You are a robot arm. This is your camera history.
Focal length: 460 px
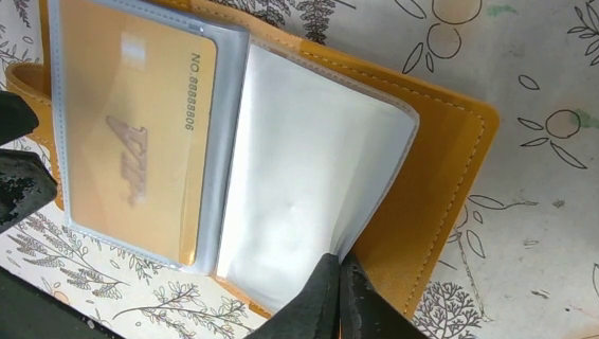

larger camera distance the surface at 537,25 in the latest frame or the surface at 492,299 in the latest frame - the surface at 492,299 in the latest frame
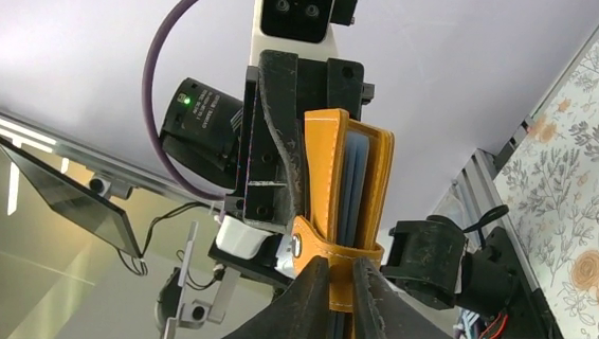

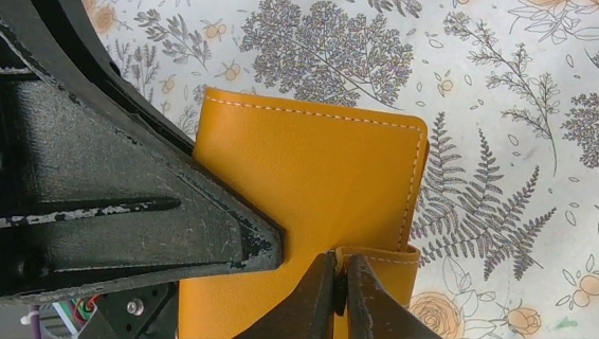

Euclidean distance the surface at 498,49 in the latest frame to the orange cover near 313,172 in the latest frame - 8.5 inches
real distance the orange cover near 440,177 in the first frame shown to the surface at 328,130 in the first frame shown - 1.4 inches
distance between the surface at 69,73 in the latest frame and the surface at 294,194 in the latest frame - 2.8 inches
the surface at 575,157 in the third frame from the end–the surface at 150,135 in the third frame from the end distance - 5.2 inches
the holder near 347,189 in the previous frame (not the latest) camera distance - 5.9 inches
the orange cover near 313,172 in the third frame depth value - 5.7 inches
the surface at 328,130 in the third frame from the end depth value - 5.3 inches
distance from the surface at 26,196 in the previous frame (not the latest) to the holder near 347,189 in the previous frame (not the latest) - 127.4 inches
